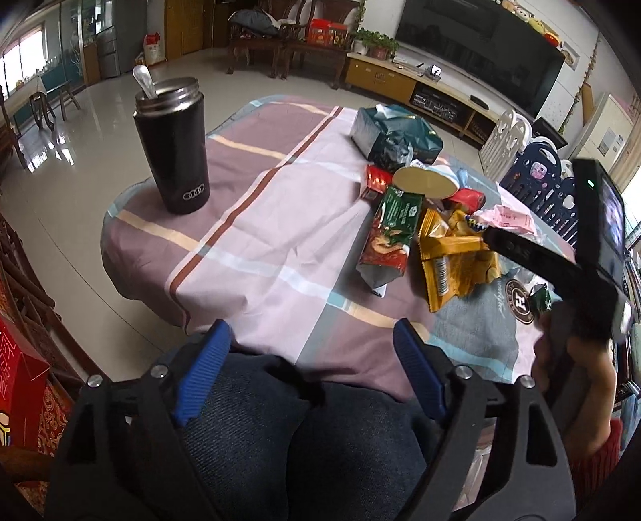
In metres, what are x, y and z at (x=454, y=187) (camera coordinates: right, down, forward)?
(0.178, -0.086, 0.259)

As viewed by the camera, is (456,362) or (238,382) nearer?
(238,382)

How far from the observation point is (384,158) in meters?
0.34

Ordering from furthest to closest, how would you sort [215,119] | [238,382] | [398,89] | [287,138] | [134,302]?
[398,89], [215,119], [134,302], [287,138], [238,382]

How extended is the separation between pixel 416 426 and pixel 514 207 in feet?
1.80

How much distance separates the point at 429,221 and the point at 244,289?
0.22 meters

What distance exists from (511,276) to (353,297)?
293 millimetres

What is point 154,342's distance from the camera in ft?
1.93

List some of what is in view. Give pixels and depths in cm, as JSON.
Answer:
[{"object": "black flask", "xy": [176, 148], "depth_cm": 19.8}, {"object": "green-and-red snack wrapper", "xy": [391, 237], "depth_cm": 24.3}, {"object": "plaid-clothed table", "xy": [261, 225], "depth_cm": 27.7}, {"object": "tipped paper cup", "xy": [425, 182], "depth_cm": 27.8}]

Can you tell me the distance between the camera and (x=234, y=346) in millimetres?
201

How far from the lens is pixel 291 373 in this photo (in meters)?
0.20

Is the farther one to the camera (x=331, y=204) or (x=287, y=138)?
(x=287, y=138)

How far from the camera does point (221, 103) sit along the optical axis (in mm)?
1521

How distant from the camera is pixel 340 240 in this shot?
0.920 feet

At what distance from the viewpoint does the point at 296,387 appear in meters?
0.20

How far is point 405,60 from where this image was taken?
173.0cm

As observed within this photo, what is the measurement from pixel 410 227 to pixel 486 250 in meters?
0.10

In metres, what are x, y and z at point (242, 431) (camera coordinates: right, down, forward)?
(-0.037, 0.095, 0.106)
